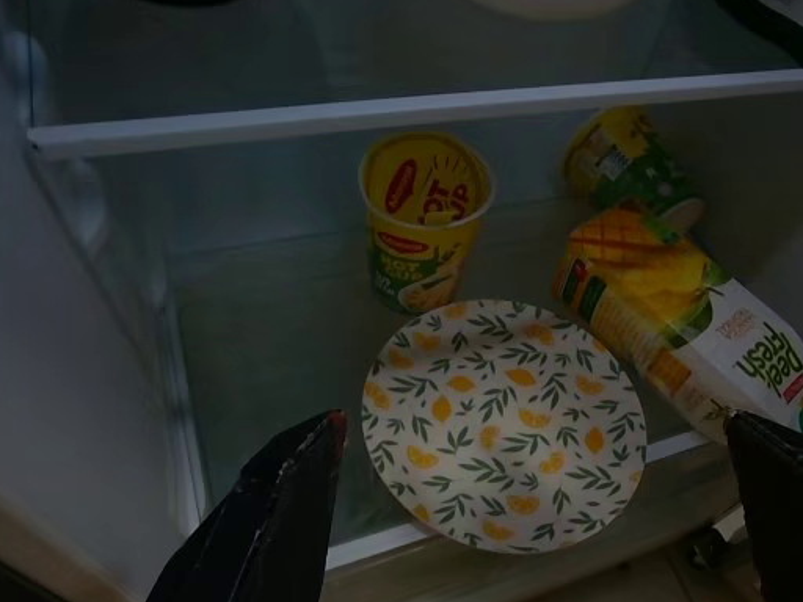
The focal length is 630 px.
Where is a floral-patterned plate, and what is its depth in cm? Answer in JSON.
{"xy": [505, 428], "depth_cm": 32.8}
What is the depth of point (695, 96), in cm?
23.4
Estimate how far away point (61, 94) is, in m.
0.180
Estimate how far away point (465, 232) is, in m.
0.307
